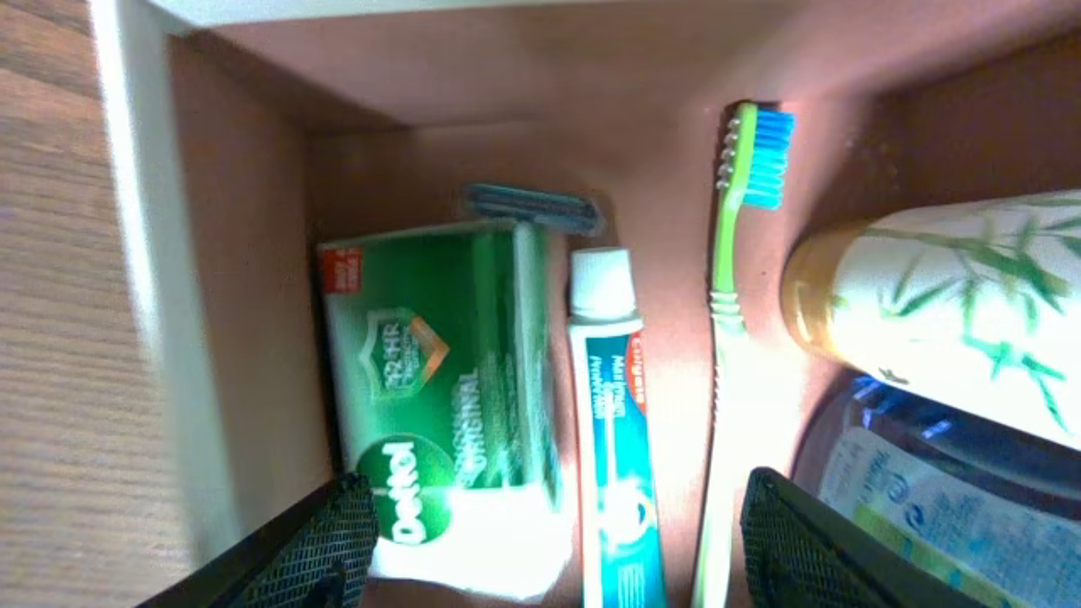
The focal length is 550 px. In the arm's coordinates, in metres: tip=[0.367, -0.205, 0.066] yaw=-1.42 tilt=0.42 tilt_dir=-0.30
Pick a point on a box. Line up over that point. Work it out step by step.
Box: at (309, 115)
Spot straight below the gripper: (493, 395)
Offset right in the picture ≈ -0.046 m
Offset up in the picture ≈ 0.075 m
Picture right, in the arm's axes = (cos(yaw), sin(yaw)) = (cos(-1.42), sin(-1.42)) = (0.150, -0.989)
Picture up, in the arm's axes = (-sin(yaw), cos(yaw)) = (0.989, 0.150)
Move = offset right × picture right + offset up × picture up = -0.046 × (0.150, -0.989) + 0.075 × (0.989, 0.150) = (0.067, 0.057) m
Goal = tip + move = (0.367, -0.205) + (0.067, 0.057) = (0.434, -0.148) m
Distance to move = √(0.067² + 0.057²) = 0.088 m
Lined up before the move (within 0.02 m)? 0.088 ≥ 0.02, so no
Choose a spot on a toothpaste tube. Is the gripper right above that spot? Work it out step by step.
Toothpaste tube: at (620, 532)
Spot straight below the gripper: (493, 395)
Offset right in the picture ≈ 0.040 m
Offset up in the picture ≈ -0.043 m
Picture right, in the arm's axes = (cos(yaw), sin(yaw)) = (cos(-1.42), sin(-1.42)) = (0.150, -0.989)
Picture up, in the arm's axes = (-sin(yaw), cos(yaw)) = (0.989, 0.150)
Move = offset right × picture right + offset up × picture up = 0.040 × (0.150, -0.989) + (-0.043) × (0.989, 0.150) = (-0.037, -0.046) m
Goal = tip + move = (0.367, -0.205) + (-0.037, -0.046) = (0.330, -0.251) m
Distance to move = √((-0.037)² + (-0.046)²) = 0.059 m
Lined up (within 0.02 m)? 0.059 ≥ 0.02, so no
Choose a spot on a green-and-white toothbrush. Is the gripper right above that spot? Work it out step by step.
Green-and-white toothbrush: at (760, 127)
Spot straight below the gripper: (493, 395)
Offset right in the picture ≈ 0.081 m
Offset up in the picture ≈ 0.084 m
Picture right, in the arm's axes = (cos(yaw), sin(yaw)) = (cos(-1.42), sin(-1.42)) = (0.150, -0.989)
Picture up, in the arm's axes = (-sin(yaw), cos(yaw)) = (0.989, 0.150)
Move = offset right × picture right + offset up × picture up = 0.081 × (0.150, -0.989) + 0.084 × (0.989, 0.150) = (0.095, -0.068) m
Goal = tip + move = (0.367, -0.205) + (0.095, -0.068) = (0.462, -0.273) m
Distance to move = √(0.095² + (-0.068)²) = 0.117 m
Lined up (within 0.02 m)? 0.117 ≥ 0.02, so no
